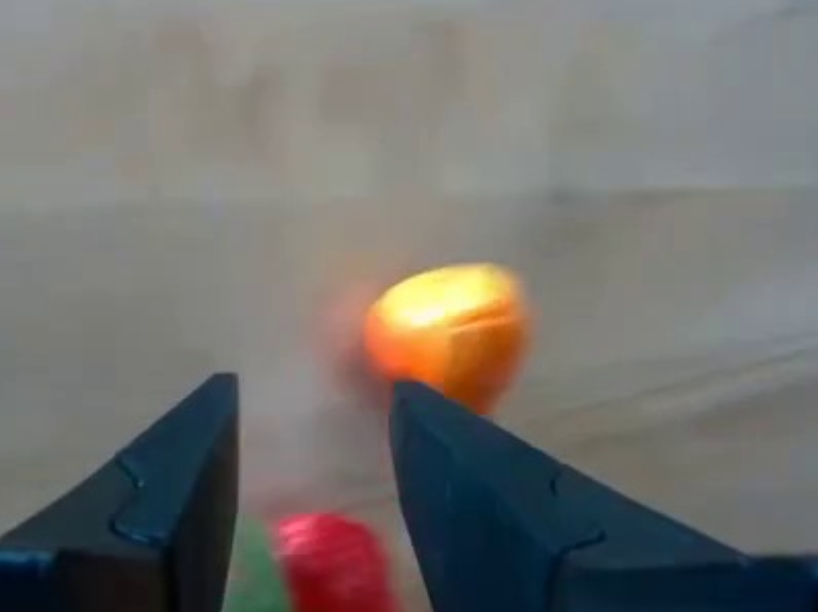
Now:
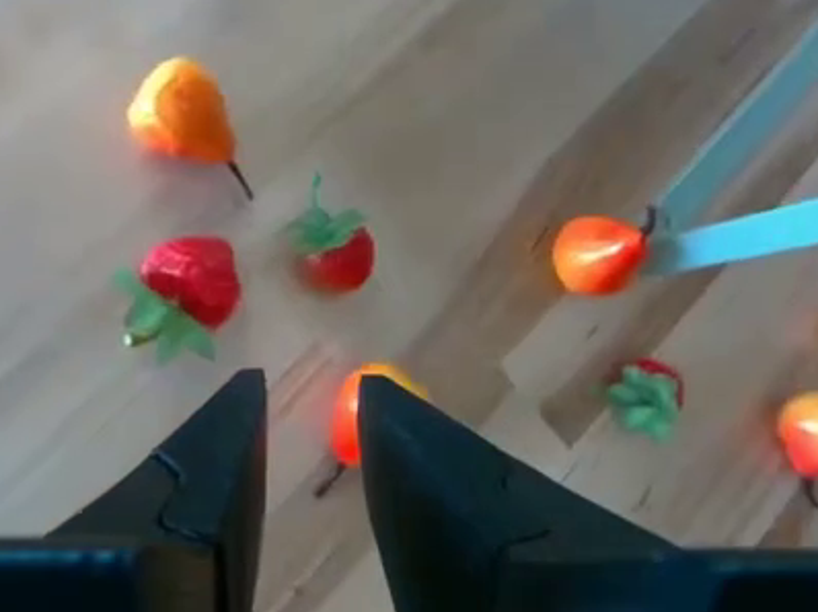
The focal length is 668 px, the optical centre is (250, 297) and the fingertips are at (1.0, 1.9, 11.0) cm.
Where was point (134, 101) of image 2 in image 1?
[392, 296]
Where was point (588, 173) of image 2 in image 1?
out of view
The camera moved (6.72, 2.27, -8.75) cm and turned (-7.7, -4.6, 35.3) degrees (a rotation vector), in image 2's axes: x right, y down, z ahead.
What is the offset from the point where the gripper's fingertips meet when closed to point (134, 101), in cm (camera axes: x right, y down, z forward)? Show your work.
Same point in image 1: (392, 296)
Lens distortion: small
Corrected for the turn = (392, 296) rotated by (7.7, 4.6, -35.3) degrees = (394, 109)
Disparity in x = 394 − 134 = 260 px
Pixels from centre = 394 − 250 = 144 px
Depth = (focal length × move right − pixels from centre × move ahead) / disparity = (668 × 6.72 − 144 × (-8.75)) / 260 = (4488.96 − (-1260)) / 260 = 5748.96 / 260 = 22.1 cm
Right of the camera = (x − centre x) × depth / focal length = (134 − 250) × 22.1 / 668 = -3.8 cm
Down from the camera = (y − centre y) × depth / focal length = (101 − 297) × 22.1 / 668 = -6.5 cm
From the fingertips = (right, down, depth) − fingertips = (-3.8, -6.5, 22.1) − (1.0, 1.9, 11.0) = (-4.8, -8.4, 11.1) cm
Between the fingers? no
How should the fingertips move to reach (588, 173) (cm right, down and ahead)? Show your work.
Same point in image 1: out of view, so can't triangulate
Estimated depth ≈ 27.3 cm
Right of the camera = (x − centre x) × depth / focal length = (588 − 250) × 27.3 / 668 = 13.8 cm
Down from the camera = (y − centre y) × depth / focal length = (173 − 297) × 27.3 / 668 = -5.1 cm
From the fingertips = (right, down, depth) − fingertips = (13.8, -5.1, 27.3) − (1.0, 1.9, 11.0) = (12.8, -7.0, 16.3) cm
Between the fingers? no
